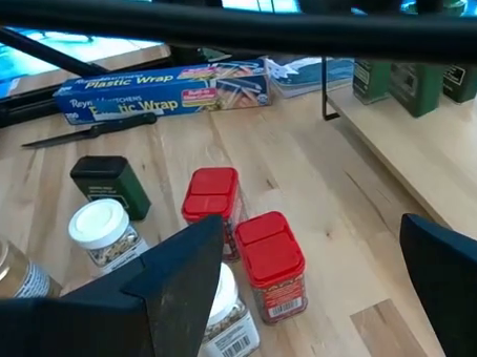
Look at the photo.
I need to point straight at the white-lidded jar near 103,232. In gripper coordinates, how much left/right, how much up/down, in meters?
0.155 meters left; 0.087 meters down
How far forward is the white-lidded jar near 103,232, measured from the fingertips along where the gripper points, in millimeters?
142 millimeters
